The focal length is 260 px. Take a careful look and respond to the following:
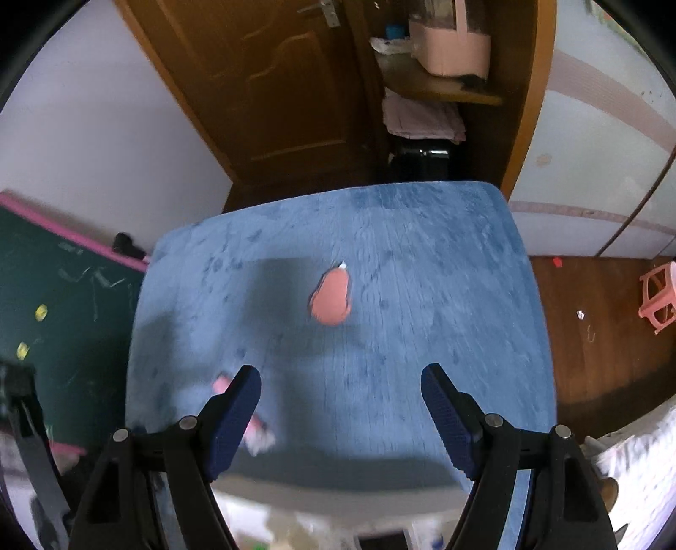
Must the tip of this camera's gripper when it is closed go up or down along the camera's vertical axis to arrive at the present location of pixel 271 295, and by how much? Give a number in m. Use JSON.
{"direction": "up", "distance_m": 0.041}

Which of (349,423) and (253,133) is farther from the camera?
(253,133)

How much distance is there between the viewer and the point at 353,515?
21.6cm

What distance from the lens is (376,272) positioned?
1.040 ft

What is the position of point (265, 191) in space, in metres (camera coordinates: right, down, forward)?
(-0.433, -0.614, 1.354)

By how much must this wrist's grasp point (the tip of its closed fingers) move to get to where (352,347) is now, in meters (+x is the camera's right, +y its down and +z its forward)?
(0.011, 0.018, 0.161)

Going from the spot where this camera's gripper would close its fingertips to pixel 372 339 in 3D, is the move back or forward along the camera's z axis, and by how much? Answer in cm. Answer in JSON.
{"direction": "forward", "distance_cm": 16.0}

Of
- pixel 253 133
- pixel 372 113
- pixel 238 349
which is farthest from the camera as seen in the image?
pixel 253 133

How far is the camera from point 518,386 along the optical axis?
23.2cm

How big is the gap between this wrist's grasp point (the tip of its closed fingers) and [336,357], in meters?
0.16

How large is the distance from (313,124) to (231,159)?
0.51 metres

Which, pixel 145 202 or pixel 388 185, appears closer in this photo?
pixel 388 185

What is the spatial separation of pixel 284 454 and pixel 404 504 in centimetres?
14.9

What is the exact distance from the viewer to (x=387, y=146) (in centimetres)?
108.8

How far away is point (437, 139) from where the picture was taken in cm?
71.9

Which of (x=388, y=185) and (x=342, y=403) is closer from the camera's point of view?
(x=342, y=403)

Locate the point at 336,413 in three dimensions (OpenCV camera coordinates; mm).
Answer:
(-6, 124, 266)

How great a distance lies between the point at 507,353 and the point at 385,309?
6.08 inches

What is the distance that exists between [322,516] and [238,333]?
0.838 feet

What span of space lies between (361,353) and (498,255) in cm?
21.4

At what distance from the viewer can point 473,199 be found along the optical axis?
12.89 inches

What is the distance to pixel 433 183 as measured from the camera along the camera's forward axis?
35.0 cm

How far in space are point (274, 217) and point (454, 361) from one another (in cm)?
32.5

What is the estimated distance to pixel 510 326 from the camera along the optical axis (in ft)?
0.85

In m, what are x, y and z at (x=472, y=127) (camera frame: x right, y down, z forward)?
(0.417, -0.550, 0.628)

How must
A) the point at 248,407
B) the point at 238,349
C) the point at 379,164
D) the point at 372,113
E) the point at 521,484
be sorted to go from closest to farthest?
the point at 248,407
the point at 521,484
the point at 238,349
the point at 372,113
the point at 379,164

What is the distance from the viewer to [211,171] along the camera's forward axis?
1.15 m
